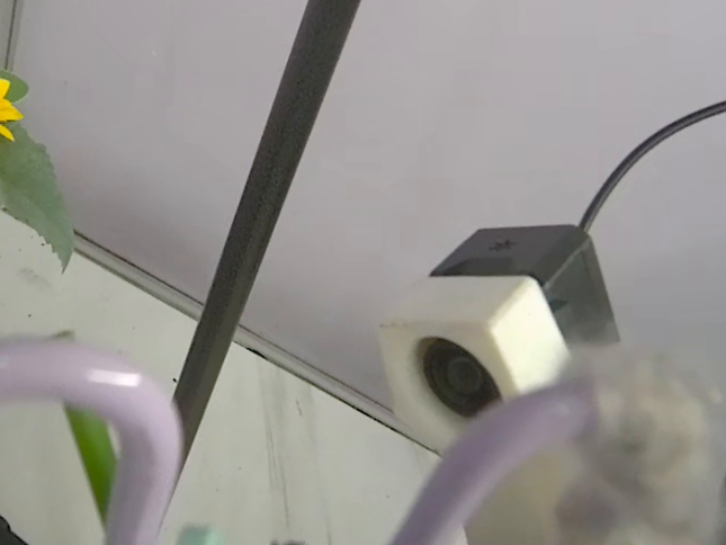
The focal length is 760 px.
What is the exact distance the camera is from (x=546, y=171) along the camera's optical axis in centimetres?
63.3

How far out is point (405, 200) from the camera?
2.207ft

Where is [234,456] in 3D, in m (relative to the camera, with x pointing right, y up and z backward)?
(-0.107, -0.135, -0.623)

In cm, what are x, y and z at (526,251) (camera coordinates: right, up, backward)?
(3.4, 0.5, -17.9)

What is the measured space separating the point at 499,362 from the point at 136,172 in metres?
0.62

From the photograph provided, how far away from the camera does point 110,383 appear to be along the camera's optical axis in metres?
0.06

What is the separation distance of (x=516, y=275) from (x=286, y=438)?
1.685ft

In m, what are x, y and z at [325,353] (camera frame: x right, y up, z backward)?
(-0.043, -0.071, -0.777)

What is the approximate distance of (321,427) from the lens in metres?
0.68

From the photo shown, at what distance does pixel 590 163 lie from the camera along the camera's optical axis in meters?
0.62

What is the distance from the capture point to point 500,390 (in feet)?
0.56

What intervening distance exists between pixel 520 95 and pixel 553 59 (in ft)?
0.11

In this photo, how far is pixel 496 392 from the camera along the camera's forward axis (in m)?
0.17

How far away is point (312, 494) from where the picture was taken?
0.63 metres

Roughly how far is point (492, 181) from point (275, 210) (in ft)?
1.29

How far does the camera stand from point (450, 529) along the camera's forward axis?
77mm
